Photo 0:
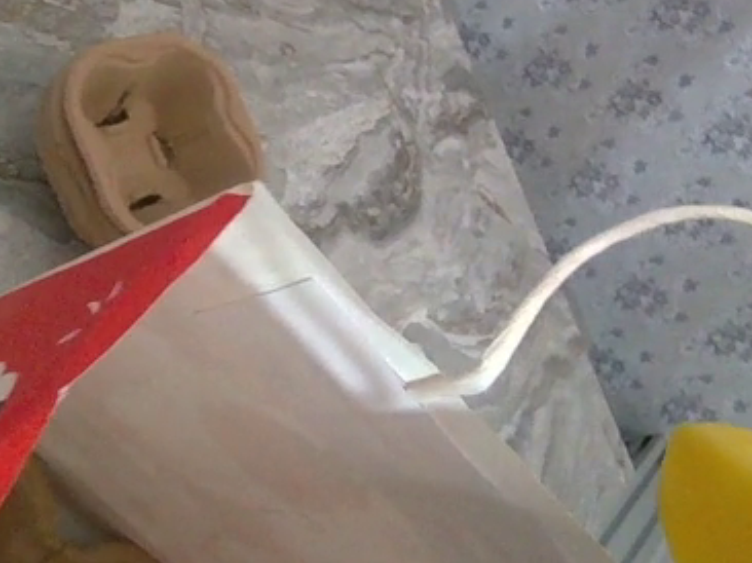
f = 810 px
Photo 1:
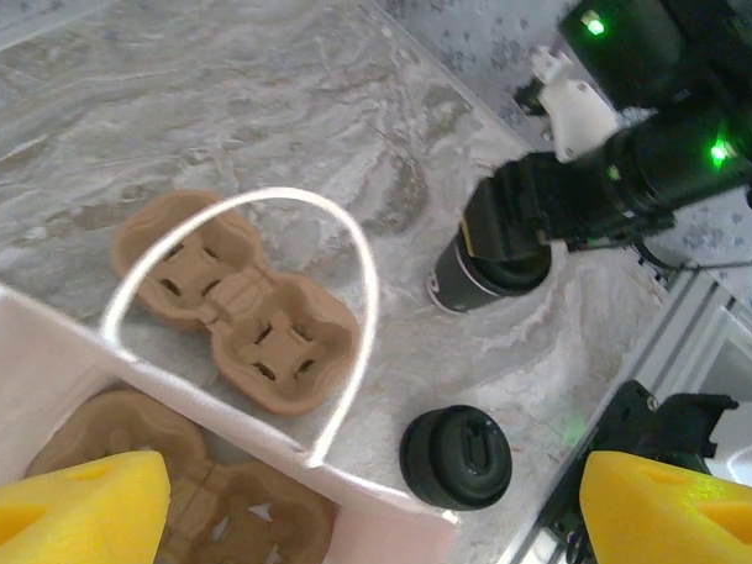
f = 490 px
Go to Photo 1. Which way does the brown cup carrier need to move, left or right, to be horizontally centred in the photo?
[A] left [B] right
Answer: [B] right
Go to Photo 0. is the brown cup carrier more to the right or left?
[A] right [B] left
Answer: [B] left
